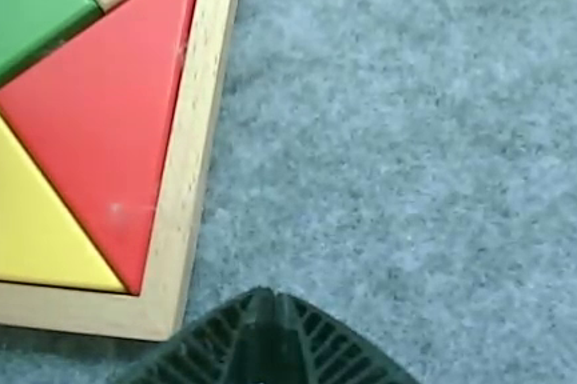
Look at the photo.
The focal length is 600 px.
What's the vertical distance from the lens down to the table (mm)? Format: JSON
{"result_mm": 150}
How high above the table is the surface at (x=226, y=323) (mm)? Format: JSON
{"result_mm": 37}
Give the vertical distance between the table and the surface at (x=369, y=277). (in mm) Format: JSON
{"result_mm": 0}
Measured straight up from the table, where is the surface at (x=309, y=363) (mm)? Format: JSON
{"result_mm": 44}
